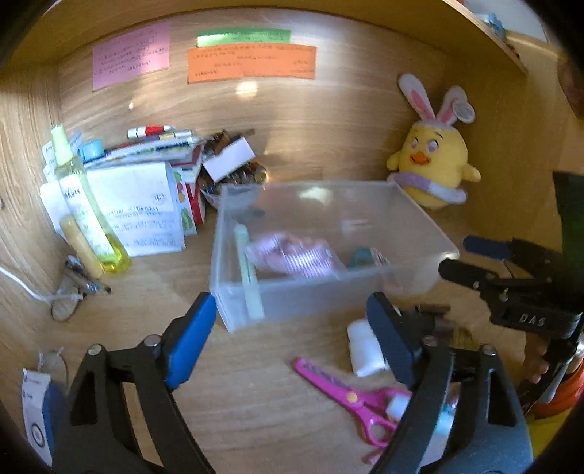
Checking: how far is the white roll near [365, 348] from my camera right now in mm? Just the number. 175
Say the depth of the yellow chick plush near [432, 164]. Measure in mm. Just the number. 332
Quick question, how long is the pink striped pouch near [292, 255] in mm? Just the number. 81
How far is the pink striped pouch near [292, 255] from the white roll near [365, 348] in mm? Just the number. 107
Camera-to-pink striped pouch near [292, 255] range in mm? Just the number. 167
